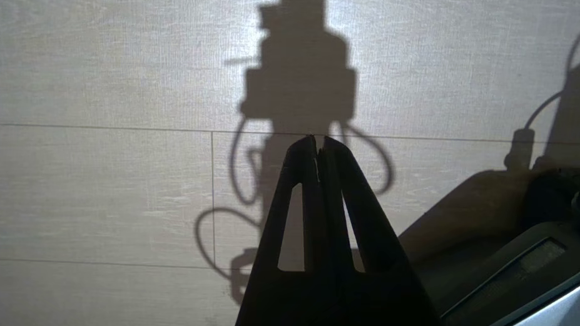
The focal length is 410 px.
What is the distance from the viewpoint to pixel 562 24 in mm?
479

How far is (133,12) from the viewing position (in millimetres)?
474

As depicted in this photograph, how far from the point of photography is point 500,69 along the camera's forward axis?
19.43 inches

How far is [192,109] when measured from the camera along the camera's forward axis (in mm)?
506

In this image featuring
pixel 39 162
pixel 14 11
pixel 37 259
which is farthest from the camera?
pixel 37 259

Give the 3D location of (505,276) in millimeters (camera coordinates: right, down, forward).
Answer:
(186, 98, 353)

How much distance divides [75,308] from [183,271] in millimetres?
179

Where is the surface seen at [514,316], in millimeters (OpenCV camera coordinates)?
(174, 119, 316)

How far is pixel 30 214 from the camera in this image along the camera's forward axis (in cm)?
55.0

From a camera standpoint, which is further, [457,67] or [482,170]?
[482,170]

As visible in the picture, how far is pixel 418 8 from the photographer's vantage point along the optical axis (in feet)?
1.555

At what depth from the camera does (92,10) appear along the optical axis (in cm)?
47.3

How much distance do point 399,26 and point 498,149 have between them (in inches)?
7.92

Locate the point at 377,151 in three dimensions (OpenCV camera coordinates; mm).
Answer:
(111, -15, 522)

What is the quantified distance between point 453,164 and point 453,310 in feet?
0.722

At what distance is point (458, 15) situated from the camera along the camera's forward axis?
0.476 m

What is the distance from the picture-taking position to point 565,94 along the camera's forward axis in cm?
50.2

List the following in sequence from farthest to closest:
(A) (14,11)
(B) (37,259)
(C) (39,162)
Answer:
1. (B) (37,259)
2. (C) (39,162)
3. (A) (14,11)

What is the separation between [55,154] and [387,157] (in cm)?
42.9

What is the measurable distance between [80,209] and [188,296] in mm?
191

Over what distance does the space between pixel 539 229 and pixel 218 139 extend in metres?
0.359

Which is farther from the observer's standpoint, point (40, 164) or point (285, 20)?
point (40, 164)

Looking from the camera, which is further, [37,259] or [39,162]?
[37,259]
